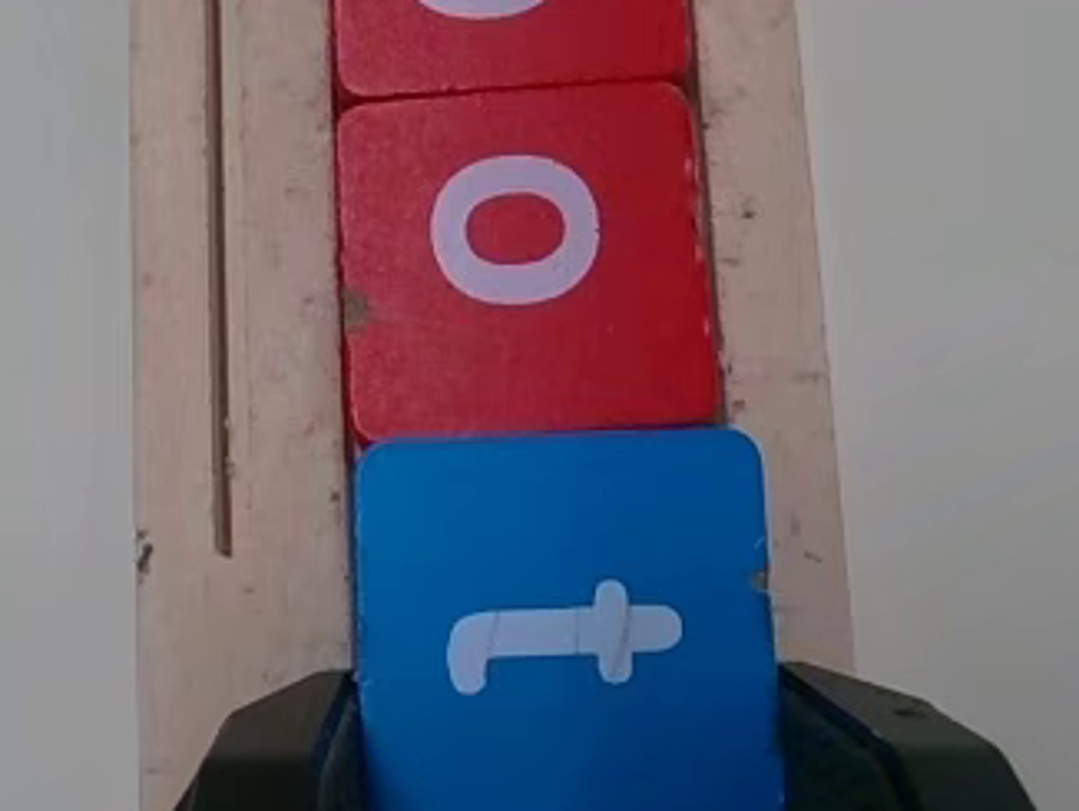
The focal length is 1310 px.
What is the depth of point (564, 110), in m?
0.107
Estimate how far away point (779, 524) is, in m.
0.112
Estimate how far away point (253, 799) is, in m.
0.076
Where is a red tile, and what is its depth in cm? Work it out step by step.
Position in the image: (524, 256)
Endpoints: (341, 271), (698, 252)
Span in the image = √((698 - 341)² + (271 - 252)²) = 358 px
True span ≈ 2.9 cm
Depth = focal length × true span / span in the image = 1310 × 2.9 / 358 = 10.6 cm
